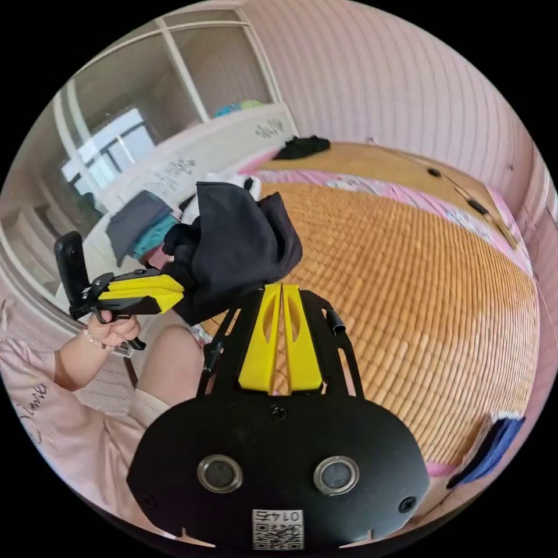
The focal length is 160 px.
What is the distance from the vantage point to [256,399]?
0.159 feet

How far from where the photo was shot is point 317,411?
0.144 feet

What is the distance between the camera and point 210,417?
0.04 metres

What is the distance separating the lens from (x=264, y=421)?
41 millimetres

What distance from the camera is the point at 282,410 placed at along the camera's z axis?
0.150 feet

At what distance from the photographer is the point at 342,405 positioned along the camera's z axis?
0.04m

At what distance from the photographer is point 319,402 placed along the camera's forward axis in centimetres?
4.7

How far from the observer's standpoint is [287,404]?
4.7 cm
